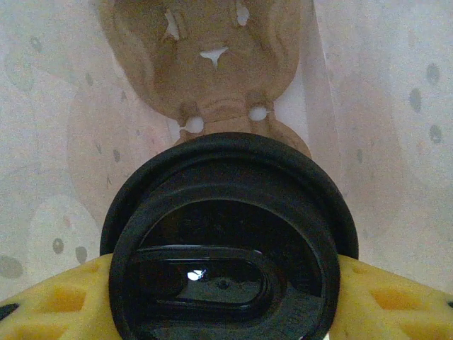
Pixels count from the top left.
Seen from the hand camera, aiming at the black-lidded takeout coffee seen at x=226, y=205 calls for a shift up.
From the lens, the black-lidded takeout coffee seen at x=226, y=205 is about 8 cm away.
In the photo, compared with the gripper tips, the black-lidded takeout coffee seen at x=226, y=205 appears higher.
